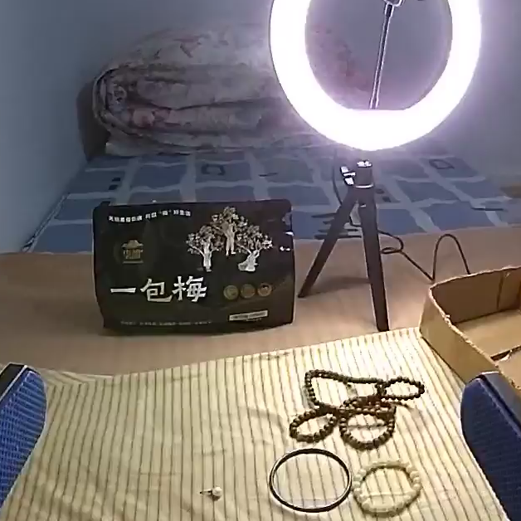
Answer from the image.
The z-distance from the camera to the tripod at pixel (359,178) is 58.5 cm.
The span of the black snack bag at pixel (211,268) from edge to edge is 15.2 cm.
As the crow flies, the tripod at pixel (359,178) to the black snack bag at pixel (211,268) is 20.1 cm.
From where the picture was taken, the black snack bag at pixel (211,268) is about 59.2 cm away.
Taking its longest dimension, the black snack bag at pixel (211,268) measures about 23.4 cm.
